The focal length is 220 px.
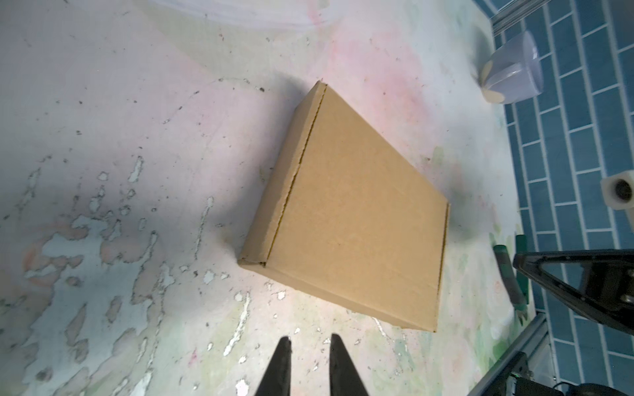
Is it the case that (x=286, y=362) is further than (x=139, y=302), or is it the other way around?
(x=139, y=302)

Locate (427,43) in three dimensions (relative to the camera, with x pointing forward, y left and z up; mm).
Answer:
(374, -201, 273)

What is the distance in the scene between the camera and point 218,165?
0.544ft

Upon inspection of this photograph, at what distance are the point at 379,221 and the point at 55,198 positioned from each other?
0.697 feet

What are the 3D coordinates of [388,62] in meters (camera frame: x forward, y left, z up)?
(0.305, -0.110, 0.197)

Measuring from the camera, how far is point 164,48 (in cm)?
15.5

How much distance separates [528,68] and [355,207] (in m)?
0.50

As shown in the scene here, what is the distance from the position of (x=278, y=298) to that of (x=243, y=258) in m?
0.05

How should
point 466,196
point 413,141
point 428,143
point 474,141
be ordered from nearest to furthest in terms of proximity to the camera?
point 413,141, point 428,143, point 466,196, point 474,141

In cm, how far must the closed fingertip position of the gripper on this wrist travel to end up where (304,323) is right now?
10.3

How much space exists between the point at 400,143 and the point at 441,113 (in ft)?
0.47

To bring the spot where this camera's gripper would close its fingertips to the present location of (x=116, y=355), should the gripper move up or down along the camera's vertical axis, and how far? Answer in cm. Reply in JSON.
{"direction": "down", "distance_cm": 2.2}

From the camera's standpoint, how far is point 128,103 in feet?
0.46

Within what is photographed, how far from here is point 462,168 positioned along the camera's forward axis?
0.40 m

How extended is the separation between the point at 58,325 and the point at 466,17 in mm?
757

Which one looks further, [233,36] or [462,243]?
[462,243]

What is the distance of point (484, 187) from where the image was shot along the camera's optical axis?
444 millimetres

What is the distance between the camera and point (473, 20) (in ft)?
1.65

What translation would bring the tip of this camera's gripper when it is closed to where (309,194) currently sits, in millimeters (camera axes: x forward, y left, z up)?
(63, -1, 65)

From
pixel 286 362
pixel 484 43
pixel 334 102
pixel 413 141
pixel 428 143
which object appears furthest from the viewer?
pixel 484 43

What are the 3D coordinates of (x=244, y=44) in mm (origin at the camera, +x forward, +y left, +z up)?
(188, 54, 136)

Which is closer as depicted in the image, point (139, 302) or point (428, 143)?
point (139, 302)

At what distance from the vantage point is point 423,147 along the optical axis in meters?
0.33

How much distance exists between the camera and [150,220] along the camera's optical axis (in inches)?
5.52

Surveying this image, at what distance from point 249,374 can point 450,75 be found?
1.725 ft

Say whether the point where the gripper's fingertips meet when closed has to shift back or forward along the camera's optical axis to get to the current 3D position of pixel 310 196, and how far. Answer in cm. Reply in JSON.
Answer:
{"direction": "forward", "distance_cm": 6.3}

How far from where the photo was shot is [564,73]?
20.98 inches
